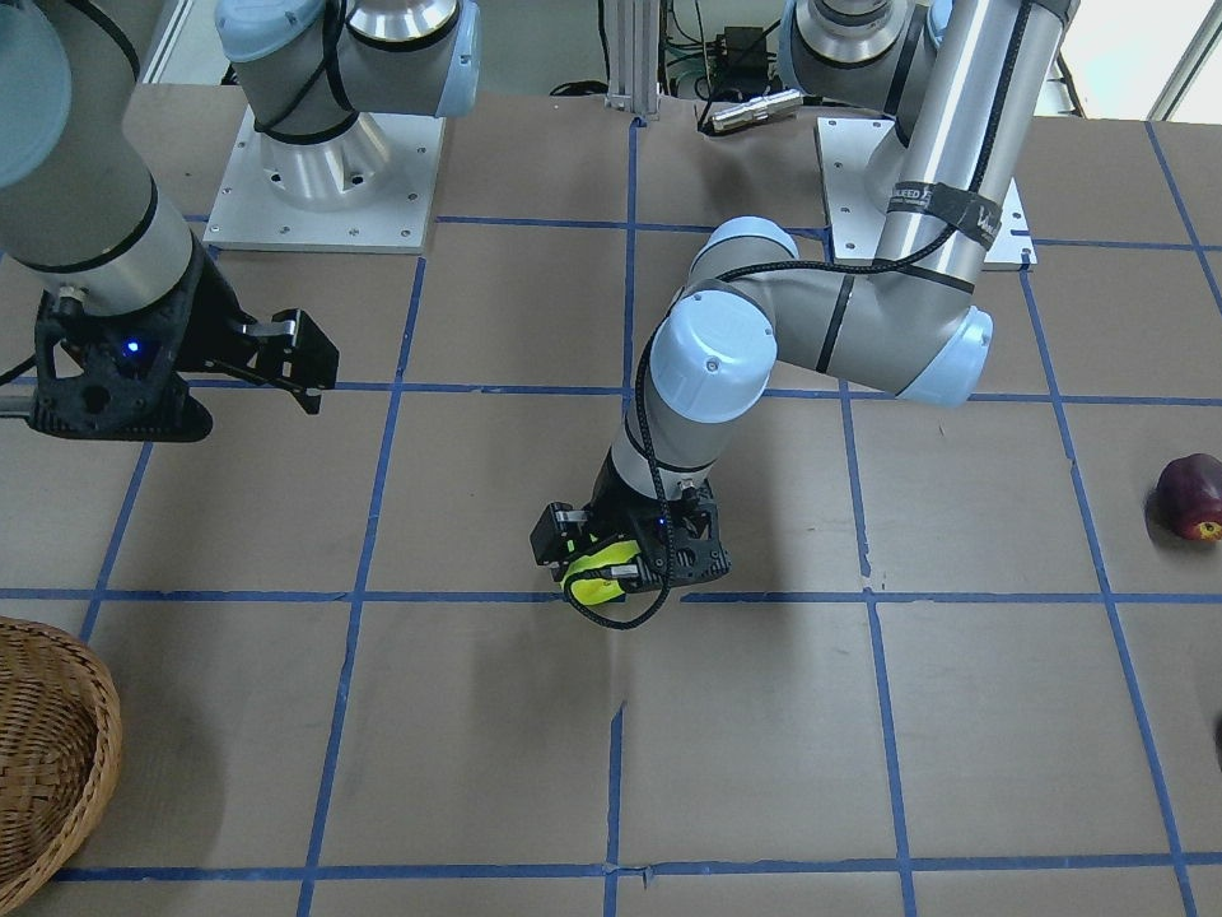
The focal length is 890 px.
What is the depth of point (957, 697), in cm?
82.5
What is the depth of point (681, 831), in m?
0.750
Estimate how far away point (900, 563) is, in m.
0.885
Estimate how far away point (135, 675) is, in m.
0.796
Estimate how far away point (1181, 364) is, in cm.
102.7
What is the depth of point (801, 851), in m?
0.747
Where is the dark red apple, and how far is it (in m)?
(1194, 497), 0.865 m
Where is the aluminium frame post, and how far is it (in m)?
(634, 24), 1.088 m
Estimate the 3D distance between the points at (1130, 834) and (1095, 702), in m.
0.115
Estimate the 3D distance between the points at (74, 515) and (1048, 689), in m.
0.951
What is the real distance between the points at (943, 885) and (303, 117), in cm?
99.3
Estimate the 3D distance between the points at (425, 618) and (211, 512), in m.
0.246
